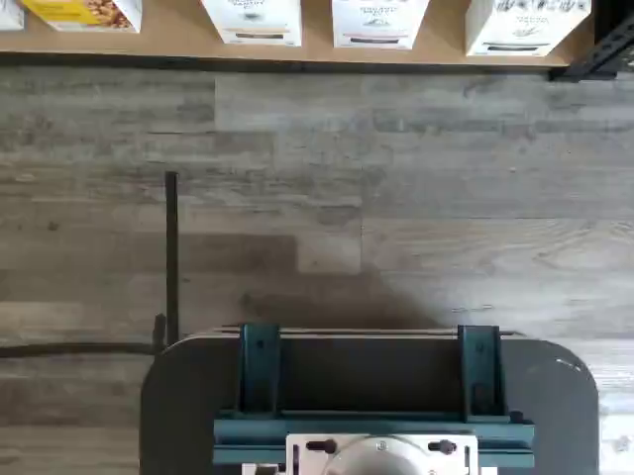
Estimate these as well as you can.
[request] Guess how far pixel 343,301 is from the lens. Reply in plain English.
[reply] 39.1 inches or so.
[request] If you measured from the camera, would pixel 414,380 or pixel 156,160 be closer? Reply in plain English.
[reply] Pixel 414,380, I think.
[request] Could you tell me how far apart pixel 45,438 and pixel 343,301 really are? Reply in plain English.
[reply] Approximately 21.7 inches.
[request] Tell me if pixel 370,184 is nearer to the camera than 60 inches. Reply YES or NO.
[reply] YES
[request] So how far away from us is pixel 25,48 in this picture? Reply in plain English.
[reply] Roughly 37.2 inches from the viewpoint.
